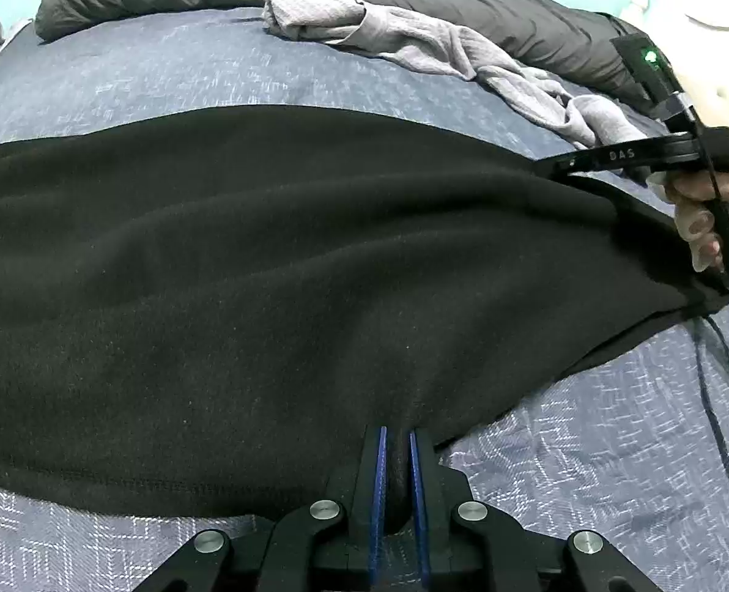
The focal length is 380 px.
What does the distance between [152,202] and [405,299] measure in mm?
133

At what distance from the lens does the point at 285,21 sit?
1.429 ft

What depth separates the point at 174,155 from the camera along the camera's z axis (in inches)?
7.22

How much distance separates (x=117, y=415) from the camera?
0.333 feet

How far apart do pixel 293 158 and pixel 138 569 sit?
0.207m

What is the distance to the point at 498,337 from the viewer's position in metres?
0.161

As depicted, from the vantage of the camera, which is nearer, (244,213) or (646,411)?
(244,213)

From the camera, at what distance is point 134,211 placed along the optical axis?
0.517 feet

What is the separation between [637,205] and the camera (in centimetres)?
24.9

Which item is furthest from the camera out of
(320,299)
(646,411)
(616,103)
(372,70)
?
(616,103)

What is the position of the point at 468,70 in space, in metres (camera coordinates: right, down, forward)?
(0.159, -0.376, 0.521)

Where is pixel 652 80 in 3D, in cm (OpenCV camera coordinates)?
(19.0, -15.7, 16.9)

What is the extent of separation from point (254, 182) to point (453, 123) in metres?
0.258

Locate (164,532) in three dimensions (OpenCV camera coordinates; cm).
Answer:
(-6.9, 7.6, 9.5)

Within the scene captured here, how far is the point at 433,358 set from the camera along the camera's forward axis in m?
0.142

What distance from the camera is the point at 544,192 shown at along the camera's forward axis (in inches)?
8.40

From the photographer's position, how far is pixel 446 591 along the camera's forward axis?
56mm

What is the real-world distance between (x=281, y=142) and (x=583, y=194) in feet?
0.663

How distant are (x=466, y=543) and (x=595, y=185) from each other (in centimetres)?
28.0

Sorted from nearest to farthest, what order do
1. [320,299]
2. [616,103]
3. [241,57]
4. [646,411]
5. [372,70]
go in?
[320,299] < [646,411] < [241,57] < [372,70] < [616,103]

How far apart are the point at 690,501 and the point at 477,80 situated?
622 millimetres

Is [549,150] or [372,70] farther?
[372,70]

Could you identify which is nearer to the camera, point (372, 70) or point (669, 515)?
point (669, 515)
